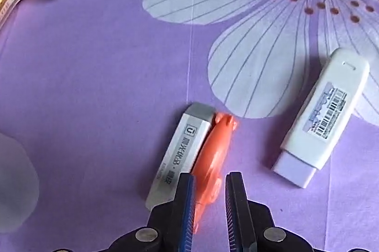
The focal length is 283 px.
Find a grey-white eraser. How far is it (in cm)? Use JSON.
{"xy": [182, 152], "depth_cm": 14.4}
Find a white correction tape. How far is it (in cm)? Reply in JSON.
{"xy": [324, 116], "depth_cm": 13.2}
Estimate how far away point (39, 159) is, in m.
0.169
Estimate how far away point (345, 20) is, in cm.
16.6
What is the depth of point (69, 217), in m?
0.151
